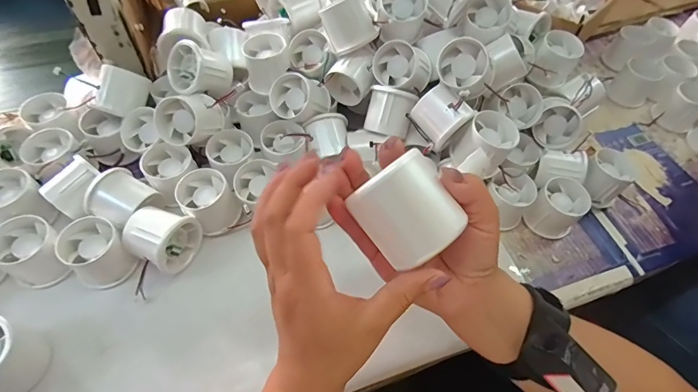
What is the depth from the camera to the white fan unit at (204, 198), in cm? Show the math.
Opposite edges: (189, 172), (228, 230)
Physical span across the line of sight: about 7.5 cm
Apparent span = sqrt((228 - 189)^2 + (230 - 172)^2) = 70 px
Focal length: about 390 px
Depth = focal length * physical span / apparent span = 390 * 7.5 / 70 = 41.8 cm
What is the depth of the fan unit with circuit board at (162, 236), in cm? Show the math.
Opposite edges: (130, 216), (195, 255)
Physical span across the line of sight: about 7.6 cm
Apparent span = sqrt((195 - 130)^2 + (255 - 216)^2) = 76 px
Depth = focal length * physical span / apparent span = 390 * 7.6 / 76 = 39.0 cm
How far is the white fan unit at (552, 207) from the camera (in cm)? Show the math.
Opposite edges: (580, 183), (534, 233)
Physical span across the line of sight: about 7.7 cm
Apparent span = sqrt((580 - 534)^2 + (233 - 183)^2) = 68 px
Depth = focal length * physical span / apparent span = 390 * 7.7 / 68 = 44.2 cm
